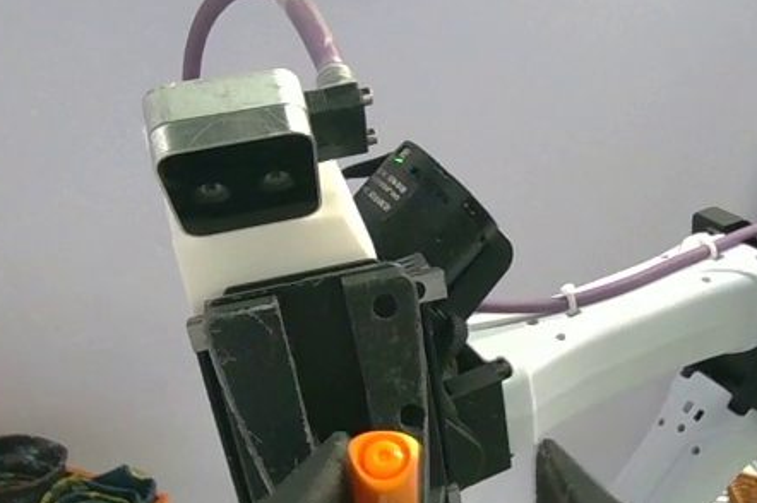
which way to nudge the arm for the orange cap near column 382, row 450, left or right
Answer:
left
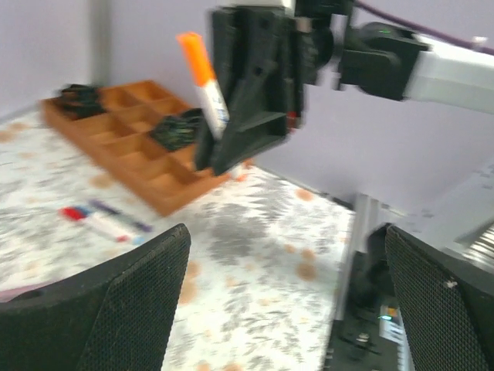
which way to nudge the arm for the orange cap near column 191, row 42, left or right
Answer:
left
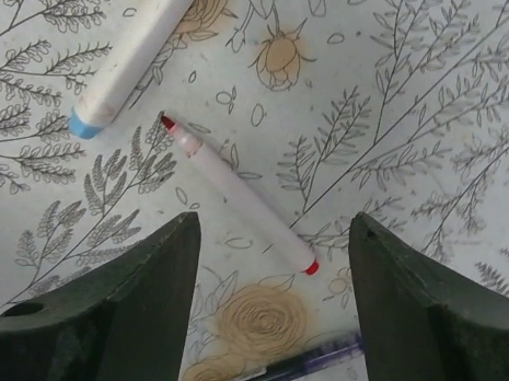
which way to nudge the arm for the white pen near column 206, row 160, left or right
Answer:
left
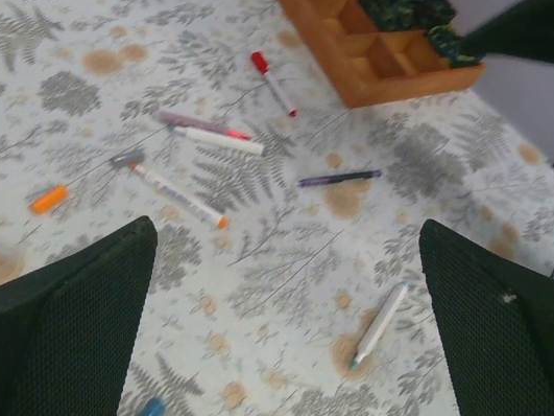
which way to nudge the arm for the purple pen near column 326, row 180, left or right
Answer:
right
